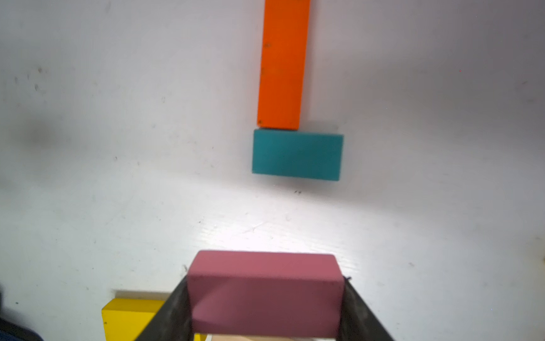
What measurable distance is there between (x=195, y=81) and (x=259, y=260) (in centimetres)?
12.7

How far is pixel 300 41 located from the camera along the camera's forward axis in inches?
5.22

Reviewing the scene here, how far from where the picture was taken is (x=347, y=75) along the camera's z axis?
0.144 metres

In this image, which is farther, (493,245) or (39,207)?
(39,207)

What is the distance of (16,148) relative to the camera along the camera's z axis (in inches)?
6.71

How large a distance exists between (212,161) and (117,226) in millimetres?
101

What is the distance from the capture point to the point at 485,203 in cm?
14.9

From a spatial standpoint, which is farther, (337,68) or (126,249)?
(126,249)

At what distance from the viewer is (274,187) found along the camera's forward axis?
15.7 cm

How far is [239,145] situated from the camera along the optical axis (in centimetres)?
15.5

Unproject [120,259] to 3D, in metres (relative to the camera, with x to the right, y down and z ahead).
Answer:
(-0.133, 0.072, 0.177)

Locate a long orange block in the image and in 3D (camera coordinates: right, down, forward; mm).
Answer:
[283,53], at (6, -69, 133)

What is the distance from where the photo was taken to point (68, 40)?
155mm

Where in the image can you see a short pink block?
(265,292)

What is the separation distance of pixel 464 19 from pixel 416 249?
5.56 inches

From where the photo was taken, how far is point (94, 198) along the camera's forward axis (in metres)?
0.171

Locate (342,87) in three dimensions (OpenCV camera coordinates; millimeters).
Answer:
(47, -53, 145)

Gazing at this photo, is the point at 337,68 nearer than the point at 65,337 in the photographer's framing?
Yes

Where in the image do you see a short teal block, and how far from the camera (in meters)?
[297,155], 0.140 meters

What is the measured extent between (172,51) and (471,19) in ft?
0.645
